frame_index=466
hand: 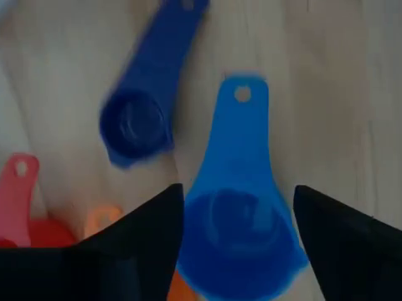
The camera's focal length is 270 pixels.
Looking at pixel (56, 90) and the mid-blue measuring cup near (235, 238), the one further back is pixel (56, 90).
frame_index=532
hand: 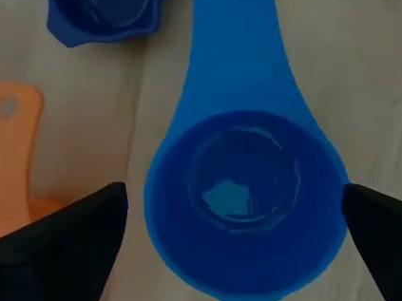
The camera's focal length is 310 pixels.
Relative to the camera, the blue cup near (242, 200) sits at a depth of 16.3 cm.
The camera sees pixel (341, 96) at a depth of 15.3 cm.
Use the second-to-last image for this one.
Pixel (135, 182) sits 22.7 cm from the camera.
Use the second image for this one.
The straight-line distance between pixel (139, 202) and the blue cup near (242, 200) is 5.8 cm.
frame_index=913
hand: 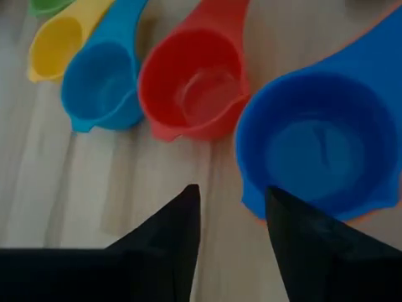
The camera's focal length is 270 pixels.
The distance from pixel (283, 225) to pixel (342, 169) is 10.0 cm.
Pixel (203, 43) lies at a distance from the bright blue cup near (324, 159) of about 11.7 cm.
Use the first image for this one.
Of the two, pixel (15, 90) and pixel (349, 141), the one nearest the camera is pixel (349, 141).
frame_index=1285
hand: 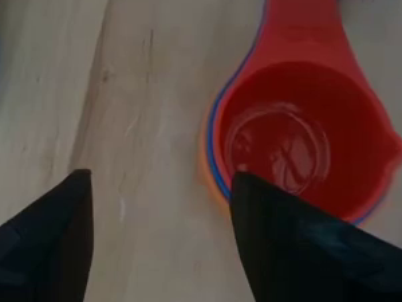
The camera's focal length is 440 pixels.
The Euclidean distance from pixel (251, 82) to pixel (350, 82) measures 4.2 cm.
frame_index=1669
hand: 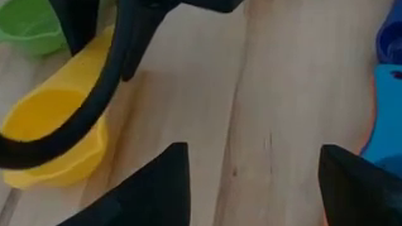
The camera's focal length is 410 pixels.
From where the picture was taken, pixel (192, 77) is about 32.8 cm away.
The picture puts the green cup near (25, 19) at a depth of 35.8 cm.
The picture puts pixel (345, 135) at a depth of 29.0 cm.
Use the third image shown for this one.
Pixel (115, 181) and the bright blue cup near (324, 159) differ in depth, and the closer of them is the bright blue cup near (324, 159).
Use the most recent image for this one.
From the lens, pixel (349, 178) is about 8.6 cm away.
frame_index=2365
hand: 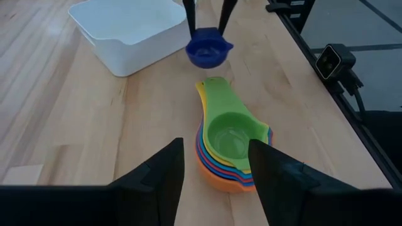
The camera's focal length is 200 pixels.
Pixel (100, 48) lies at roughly 30.3 cm from the camera.
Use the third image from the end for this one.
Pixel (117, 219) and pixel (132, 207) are 1.1 cm apart.
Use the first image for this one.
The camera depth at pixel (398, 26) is 15.0 cm.
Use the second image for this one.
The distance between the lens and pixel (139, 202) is 17.7 cm.
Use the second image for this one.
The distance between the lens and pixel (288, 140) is 14.8 cm.
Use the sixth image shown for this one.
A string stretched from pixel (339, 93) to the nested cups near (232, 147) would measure 23.9 cm.
